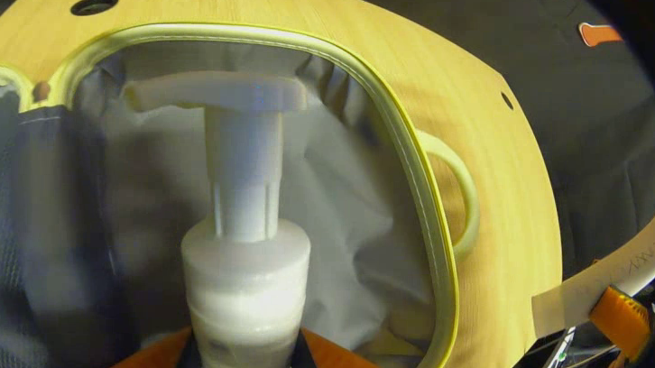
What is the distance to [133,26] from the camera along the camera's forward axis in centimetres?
12.0

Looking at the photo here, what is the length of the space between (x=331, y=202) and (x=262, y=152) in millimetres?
132

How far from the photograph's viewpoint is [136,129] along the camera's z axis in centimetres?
15.8

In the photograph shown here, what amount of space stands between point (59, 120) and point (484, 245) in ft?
1.49

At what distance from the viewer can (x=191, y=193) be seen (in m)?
0.17

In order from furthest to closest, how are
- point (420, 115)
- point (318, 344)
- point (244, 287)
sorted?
point (420, 115), point (318, 344), point (244, 287)

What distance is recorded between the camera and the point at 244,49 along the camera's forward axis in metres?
0.17

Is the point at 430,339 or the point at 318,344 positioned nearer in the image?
the point at 318,344

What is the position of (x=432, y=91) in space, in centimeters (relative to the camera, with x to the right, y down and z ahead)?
(16.6, -15.8, 39.9)

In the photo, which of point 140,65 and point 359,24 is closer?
point 140,65

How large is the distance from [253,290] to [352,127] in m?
0.15

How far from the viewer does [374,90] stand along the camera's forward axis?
0.616 ft

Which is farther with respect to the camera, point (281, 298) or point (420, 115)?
point (420, 115)

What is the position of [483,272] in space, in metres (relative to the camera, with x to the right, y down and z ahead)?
(0.223, 0.124, 0.340)

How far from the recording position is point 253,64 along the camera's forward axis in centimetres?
18.0

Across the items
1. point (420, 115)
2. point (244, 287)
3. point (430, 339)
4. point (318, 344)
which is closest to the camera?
point (244, 287)

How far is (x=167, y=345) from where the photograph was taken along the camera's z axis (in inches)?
3.89

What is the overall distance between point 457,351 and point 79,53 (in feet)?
1.56

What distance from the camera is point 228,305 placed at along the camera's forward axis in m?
0.08

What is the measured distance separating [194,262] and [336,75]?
0.17 metres

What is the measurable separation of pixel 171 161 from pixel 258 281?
125 millimetres

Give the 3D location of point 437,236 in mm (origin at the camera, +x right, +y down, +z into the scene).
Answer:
(71, 35, 172)

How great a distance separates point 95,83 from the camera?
122 millimetres
